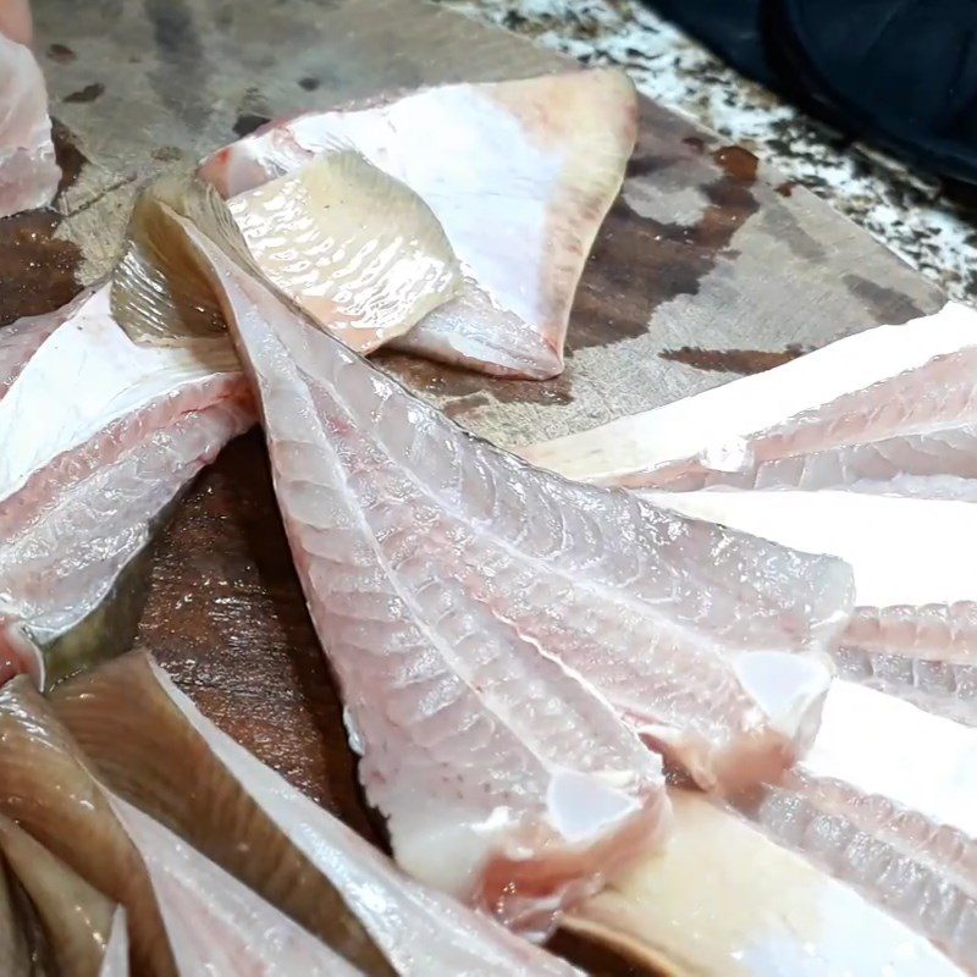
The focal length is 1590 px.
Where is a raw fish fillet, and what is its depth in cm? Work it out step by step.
Pixel: (435, 645)
Opposite edges: (215, 199), (569, 901)
Size in the image = √((569 − 215)² + (901 − 199)²) = 786 px
Physical size ≈ 20.8 cm
Depth = focal length × physical size ÷ size in the image = 1590 × 20.8 ÷ 786 = 42.1 cm
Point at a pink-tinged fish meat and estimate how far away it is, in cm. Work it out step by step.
Pixel: (520, 627)
Opposite edges: (183, 226), (730, 783)
Size in the image = √((730 − 183)² + (783 − 226)²) = 781 px
Physical size ≈ 21.2 cm
Depth = focal length × physical size ÷ size in the image = 1590 × 21.2 ÷ 781 = 43.2 cm
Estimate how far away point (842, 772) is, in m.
0.419
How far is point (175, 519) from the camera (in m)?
0.485
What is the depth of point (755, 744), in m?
0.416
